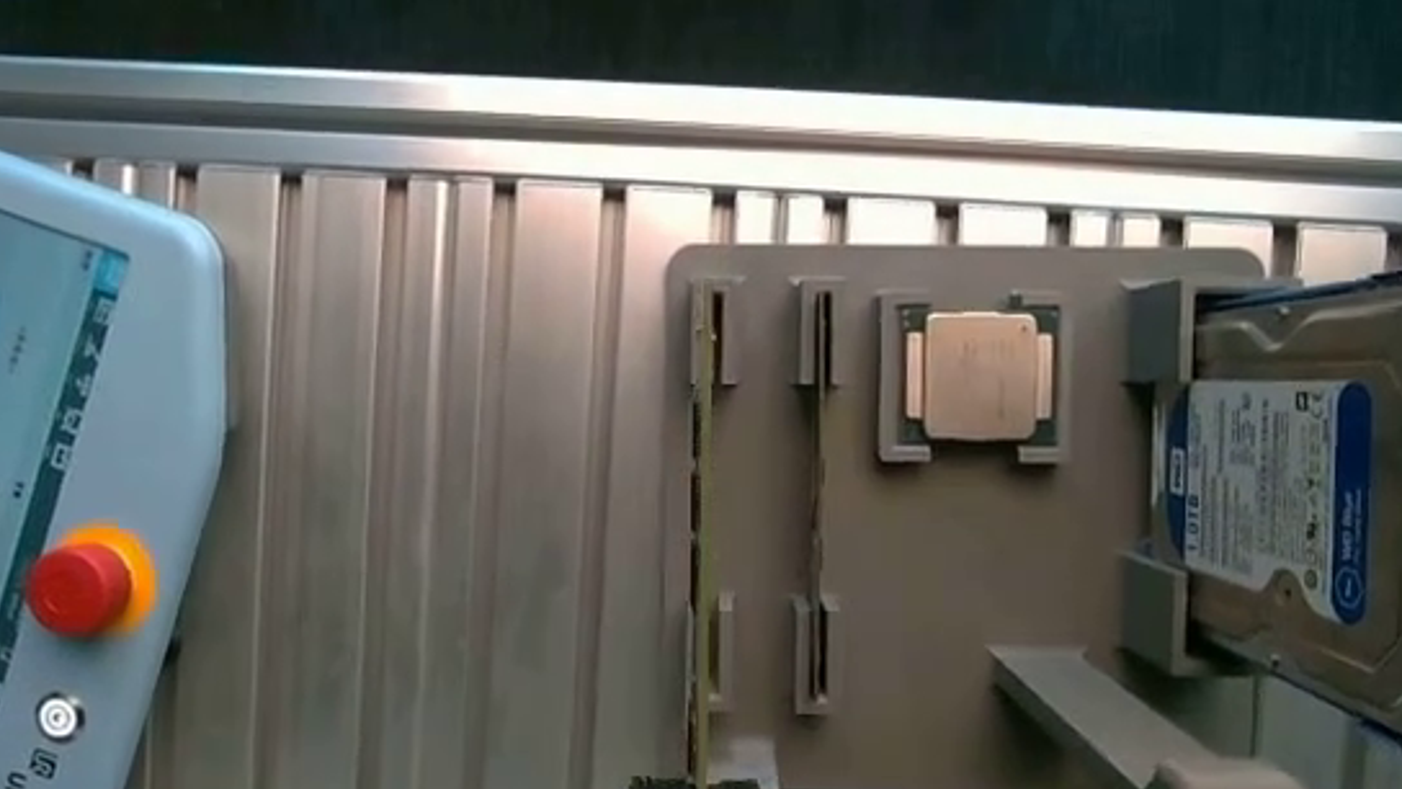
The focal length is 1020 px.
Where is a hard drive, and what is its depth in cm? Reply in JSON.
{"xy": [1315, 514], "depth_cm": 25.6}
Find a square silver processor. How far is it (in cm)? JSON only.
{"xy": [978, 377], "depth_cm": 34.3}
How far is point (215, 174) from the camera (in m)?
0.373
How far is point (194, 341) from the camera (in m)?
0.333
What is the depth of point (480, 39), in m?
1.202
